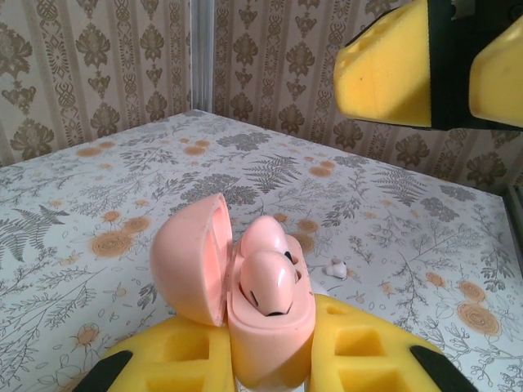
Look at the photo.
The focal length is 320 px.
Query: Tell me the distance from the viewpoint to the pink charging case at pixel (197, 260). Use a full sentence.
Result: From the viewpoint of this photo, the pink charging case at pixel (197, 260) is 2.5 in away.
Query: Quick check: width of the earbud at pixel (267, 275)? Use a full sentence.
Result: The earbud at pixel (267, 275) is approximately 0.5 in in width.
